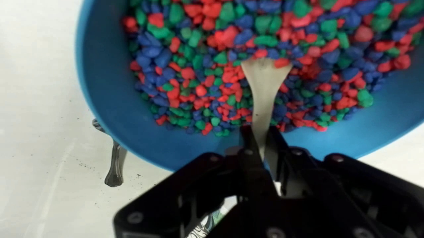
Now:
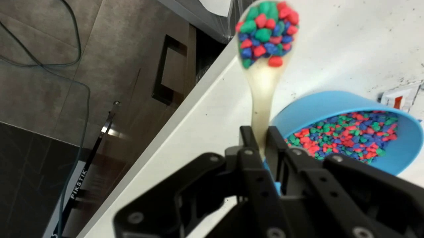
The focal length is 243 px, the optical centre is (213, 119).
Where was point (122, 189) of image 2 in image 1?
out of view
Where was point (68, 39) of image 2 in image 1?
out of view
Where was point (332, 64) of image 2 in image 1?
out of view
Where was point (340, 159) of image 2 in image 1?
on the gripper
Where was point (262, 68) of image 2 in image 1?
moved
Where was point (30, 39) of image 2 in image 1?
out of view
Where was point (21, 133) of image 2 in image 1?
out of view
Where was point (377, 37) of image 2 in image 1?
out of view
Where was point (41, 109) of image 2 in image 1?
out of view
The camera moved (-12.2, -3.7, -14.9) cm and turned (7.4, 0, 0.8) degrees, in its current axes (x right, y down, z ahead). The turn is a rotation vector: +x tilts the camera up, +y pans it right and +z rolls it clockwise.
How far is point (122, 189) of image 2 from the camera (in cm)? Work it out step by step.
Match in image 1: out of view, so can't triangulate
Depth by eye: about 42.0 cm
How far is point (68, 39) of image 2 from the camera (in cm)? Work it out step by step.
Match in image 1: out of view, so can't triangulate
Depth by eye: about 111.4 cm
